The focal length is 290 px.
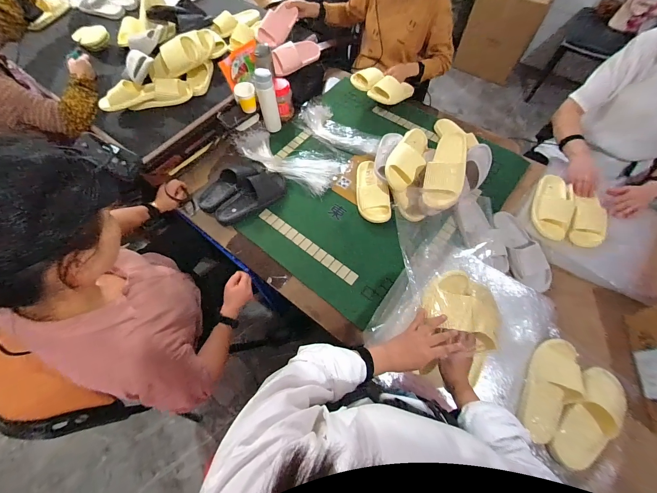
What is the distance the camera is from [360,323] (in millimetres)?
770

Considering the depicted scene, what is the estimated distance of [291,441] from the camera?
0.849ft

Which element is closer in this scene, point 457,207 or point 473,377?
point 473,377

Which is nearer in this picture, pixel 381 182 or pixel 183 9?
pixel 381 182

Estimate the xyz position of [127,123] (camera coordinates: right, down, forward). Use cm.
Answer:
(-71.1, -43.3, 101.2)

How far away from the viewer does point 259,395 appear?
0.353 meters

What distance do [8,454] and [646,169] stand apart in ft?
8.531

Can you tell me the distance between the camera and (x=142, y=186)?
1015mm

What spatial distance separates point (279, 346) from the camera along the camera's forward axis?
1362 millimetres

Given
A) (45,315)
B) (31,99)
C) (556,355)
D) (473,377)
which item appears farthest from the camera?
(31,99)

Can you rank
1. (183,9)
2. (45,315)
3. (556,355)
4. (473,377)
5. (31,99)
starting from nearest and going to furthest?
(45,315) < (473,377) < (556,355) < (31,99) < (183,9)

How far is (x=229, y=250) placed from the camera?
906 millimetres

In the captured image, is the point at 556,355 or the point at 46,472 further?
the point at 46,472

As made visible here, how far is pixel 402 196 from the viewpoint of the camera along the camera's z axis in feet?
2.895

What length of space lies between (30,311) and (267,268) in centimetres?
52.3

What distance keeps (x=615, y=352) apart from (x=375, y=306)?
2.006 ft

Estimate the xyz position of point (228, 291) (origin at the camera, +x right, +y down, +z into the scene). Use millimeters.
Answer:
(-289, 130, 829)

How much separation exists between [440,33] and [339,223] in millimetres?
816

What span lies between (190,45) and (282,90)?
12.74 inches

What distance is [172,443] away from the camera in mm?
1142

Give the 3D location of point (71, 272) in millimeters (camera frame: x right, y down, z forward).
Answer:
(-364, 37, 405)

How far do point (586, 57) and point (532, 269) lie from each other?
1.385 metres

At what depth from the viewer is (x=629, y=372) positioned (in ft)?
2.312
